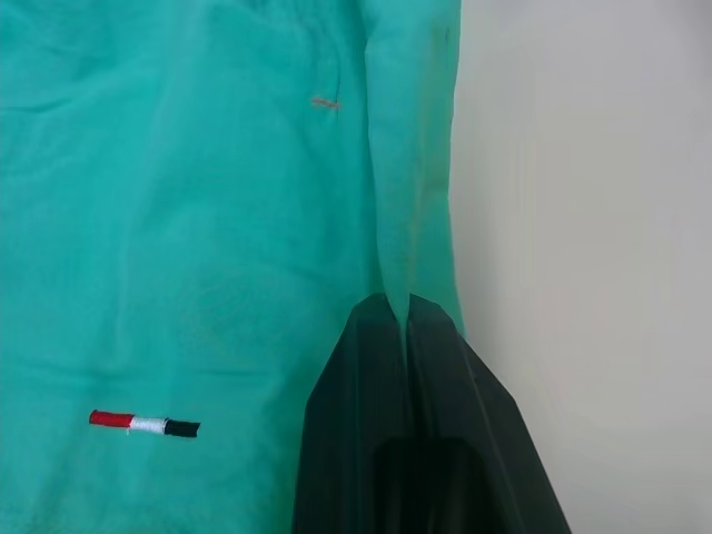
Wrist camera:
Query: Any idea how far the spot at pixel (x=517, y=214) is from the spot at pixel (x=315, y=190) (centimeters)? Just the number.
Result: 6
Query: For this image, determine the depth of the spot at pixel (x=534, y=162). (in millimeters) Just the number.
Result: 144
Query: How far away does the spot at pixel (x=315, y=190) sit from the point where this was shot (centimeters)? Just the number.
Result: 12
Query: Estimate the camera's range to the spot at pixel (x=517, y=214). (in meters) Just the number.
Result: 0.14
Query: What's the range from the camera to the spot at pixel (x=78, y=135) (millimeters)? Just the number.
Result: 140
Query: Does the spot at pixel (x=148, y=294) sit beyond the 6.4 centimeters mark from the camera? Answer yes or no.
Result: yes
